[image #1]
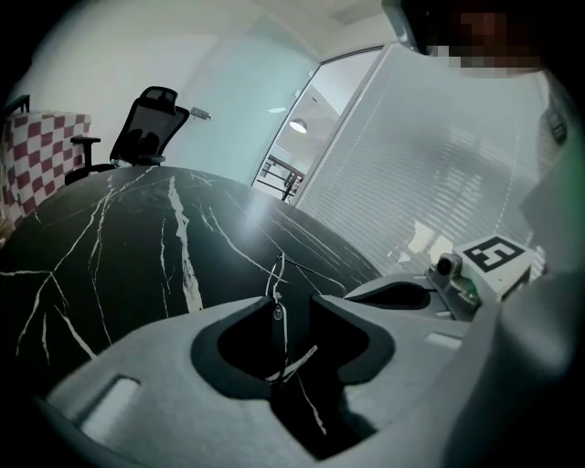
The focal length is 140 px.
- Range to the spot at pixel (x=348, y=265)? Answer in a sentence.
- Its depth is about 34.6cm.
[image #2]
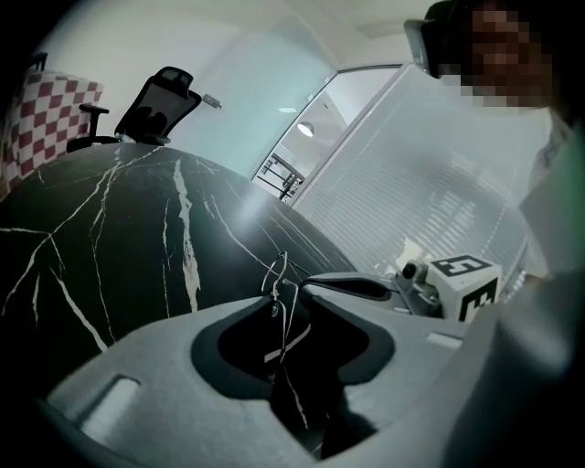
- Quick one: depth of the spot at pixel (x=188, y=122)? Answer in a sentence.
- The spot at pixel (x=188, y=122) sits about 93.4cm away.
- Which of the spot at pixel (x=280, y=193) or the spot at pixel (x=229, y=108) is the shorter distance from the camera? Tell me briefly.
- Should be the spot at pixel (x=229, y=108).
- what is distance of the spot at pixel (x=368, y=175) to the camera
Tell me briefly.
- 64.6cm, roughly.
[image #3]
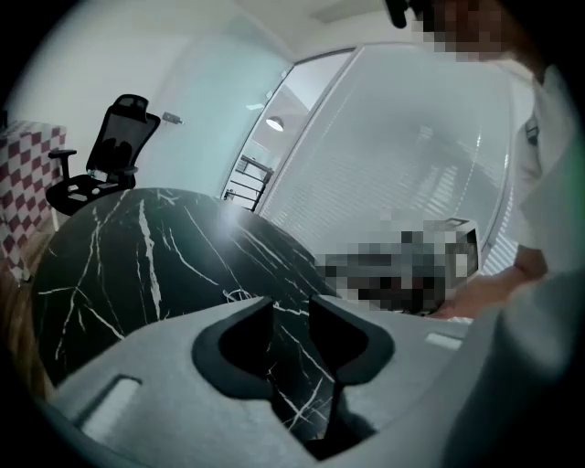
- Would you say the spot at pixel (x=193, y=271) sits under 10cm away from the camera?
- Nope.
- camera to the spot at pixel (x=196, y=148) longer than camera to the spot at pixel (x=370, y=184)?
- Yep.
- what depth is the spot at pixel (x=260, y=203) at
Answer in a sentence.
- The spot at pixel (x=260, y=203) sits about 98.8cm away.
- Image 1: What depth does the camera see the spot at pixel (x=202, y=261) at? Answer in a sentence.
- It's 13.7cm away.
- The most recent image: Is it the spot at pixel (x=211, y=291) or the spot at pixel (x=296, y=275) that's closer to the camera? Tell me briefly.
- Should be the spot at pixel (x=211, y=291).
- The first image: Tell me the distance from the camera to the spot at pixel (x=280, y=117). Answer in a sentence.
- The spot at pixel (x=280, y=117) sits about 134.0cm away.
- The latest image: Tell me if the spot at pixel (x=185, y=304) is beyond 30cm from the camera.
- Nope.
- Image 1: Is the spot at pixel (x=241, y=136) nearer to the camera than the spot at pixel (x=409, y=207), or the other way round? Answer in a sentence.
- The spot at pixel (x=409, y=207) is closer.
